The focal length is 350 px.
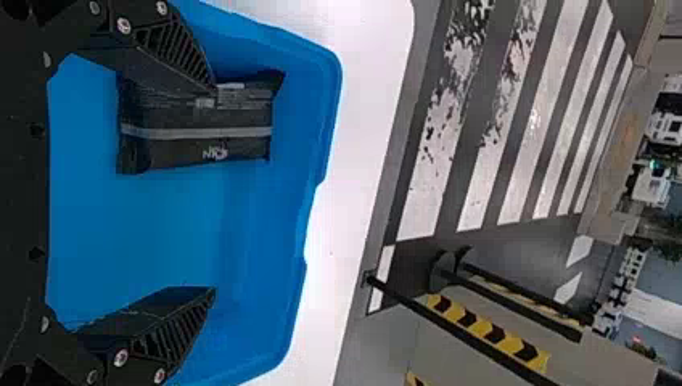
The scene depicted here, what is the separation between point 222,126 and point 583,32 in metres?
3.944

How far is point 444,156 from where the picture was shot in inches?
82.80

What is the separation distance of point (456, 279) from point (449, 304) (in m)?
0.196

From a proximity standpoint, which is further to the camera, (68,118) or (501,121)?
(501,121)

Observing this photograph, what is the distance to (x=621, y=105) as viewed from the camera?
5.156 metres

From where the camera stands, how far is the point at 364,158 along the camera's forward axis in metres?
0.479

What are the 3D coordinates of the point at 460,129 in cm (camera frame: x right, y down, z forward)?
(73.6, -38.4, 214.3)

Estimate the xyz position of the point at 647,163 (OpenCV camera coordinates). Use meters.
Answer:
(6.104, -0.569, 6.876)

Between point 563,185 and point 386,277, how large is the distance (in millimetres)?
3301

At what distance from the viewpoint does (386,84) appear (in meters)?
0.472

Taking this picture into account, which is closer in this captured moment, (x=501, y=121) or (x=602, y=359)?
(x=602, y=359)

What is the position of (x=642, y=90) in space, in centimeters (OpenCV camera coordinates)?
(470.6, -157.9, 538.9)

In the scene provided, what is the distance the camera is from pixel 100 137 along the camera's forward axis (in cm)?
25.9

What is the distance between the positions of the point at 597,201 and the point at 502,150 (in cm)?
424.9

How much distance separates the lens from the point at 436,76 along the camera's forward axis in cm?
182.0

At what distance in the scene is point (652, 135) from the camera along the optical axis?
6.765 metres

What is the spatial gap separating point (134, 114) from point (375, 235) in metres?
1.645

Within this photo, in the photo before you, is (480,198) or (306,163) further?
(480,198)

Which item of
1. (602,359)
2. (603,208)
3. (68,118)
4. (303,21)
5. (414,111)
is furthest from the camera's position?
(603,208)

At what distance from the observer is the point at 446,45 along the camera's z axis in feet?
5.923

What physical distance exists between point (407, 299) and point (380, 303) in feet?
1.300

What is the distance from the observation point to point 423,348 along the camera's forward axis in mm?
2492

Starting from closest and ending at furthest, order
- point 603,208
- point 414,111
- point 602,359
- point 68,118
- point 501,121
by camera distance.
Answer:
point 68,118 → point 414,111 → point 602,359 → point 501,121 → point 603,208
